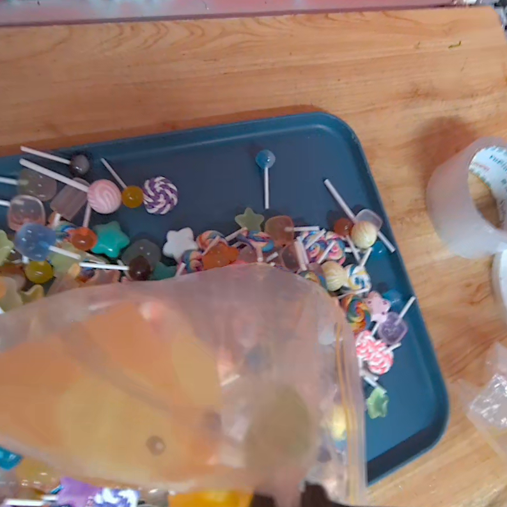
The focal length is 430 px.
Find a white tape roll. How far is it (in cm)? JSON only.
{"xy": [490, 160], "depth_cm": 40.0}
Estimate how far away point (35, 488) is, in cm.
22.7
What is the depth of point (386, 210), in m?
0.382
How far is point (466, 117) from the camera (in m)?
0.439
